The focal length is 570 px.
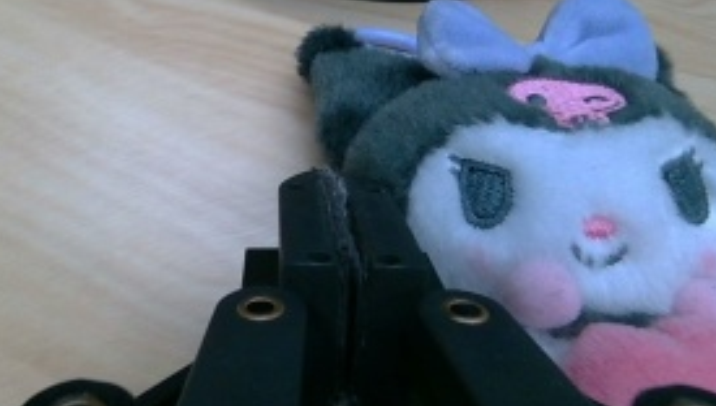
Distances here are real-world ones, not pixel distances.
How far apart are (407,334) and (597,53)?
0.245ft

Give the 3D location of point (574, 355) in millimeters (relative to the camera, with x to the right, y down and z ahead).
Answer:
(29, 21, 81)

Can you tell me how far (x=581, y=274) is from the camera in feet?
0.33

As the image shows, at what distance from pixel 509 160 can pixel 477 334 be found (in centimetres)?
4.7

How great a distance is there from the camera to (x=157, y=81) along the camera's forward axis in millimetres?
144

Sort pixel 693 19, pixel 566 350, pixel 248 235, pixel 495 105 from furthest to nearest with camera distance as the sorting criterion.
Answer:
pixel 693 19 > pixel 248 235 > pixel 495 105 > pixel 566 350

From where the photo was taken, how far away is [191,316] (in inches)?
4.58

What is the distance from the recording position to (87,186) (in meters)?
0.13

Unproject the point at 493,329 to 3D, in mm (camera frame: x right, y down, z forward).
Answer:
(16, 15, 72)

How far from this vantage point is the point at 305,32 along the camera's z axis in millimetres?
163

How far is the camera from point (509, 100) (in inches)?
4.48

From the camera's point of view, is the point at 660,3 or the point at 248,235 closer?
the point at 248,235

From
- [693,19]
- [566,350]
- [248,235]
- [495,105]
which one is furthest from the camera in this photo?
[693,19]

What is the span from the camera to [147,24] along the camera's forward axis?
0.15 meters

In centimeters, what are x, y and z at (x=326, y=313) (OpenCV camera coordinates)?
(-0.5, 1.5, 7.8)

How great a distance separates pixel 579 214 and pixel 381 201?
3.6cm

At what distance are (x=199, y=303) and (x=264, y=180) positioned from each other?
34 mm

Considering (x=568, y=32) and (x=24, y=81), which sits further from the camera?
(x=24, y=81)

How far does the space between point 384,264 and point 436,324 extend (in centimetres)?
1.1

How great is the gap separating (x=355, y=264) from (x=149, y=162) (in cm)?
7.3

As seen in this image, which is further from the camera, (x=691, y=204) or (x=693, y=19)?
(x=693, y=19)

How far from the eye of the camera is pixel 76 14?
0.15 metres

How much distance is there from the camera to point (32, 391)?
4.03 inches
